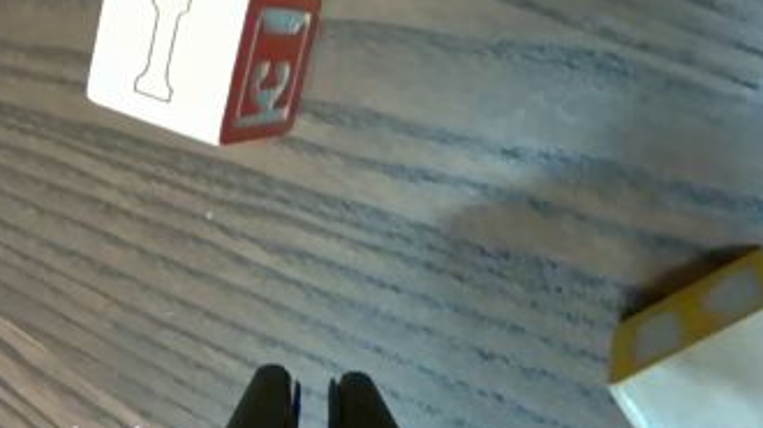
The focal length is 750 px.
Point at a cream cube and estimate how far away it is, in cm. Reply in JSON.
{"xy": [204, 42], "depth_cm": 13.1}
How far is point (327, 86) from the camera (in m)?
0.156
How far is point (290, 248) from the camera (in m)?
0.163
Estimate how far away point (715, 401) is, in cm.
10.4
